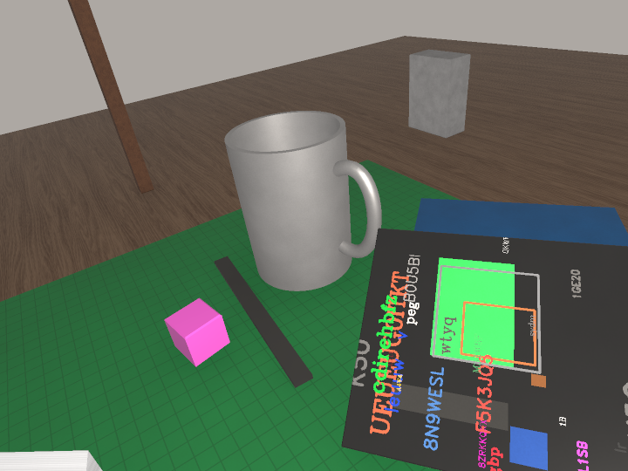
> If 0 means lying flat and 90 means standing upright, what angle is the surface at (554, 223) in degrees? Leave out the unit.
0
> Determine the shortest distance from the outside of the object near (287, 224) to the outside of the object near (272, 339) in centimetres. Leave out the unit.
1.3
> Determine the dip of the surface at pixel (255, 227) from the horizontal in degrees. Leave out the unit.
88
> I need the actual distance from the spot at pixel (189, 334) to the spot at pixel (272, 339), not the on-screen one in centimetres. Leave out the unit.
5.3
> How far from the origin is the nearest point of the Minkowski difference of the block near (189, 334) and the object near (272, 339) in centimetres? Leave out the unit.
2.0
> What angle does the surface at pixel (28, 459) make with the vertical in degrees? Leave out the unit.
48
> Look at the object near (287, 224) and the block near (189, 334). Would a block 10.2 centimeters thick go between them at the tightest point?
no
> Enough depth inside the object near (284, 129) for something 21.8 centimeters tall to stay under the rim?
no
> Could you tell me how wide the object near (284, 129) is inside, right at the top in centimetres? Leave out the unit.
7.7
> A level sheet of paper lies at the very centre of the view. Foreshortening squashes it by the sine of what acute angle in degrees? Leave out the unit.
33
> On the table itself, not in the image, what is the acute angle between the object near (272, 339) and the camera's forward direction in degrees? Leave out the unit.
25
